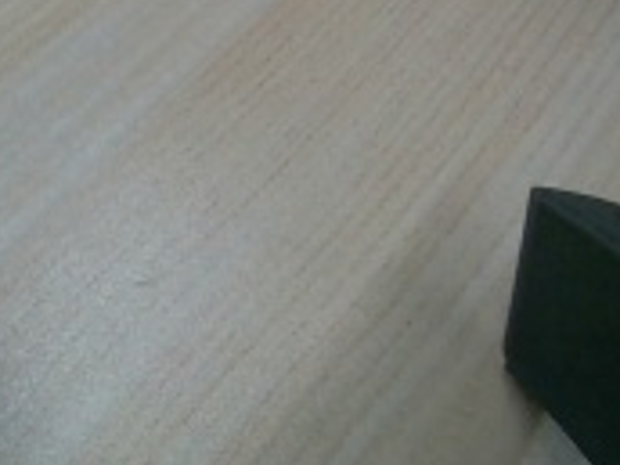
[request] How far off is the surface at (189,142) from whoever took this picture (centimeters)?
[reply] It's about 11.7 centimeters away.
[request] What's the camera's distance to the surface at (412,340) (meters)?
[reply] Roughly 0.111 meters.
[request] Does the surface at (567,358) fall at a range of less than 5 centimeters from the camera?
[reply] no
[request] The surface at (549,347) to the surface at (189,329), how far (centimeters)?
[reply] About 4.3 centimeters, straight-line.
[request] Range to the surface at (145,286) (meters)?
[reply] Close to 0.106 meters.
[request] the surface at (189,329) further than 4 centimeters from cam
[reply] yes
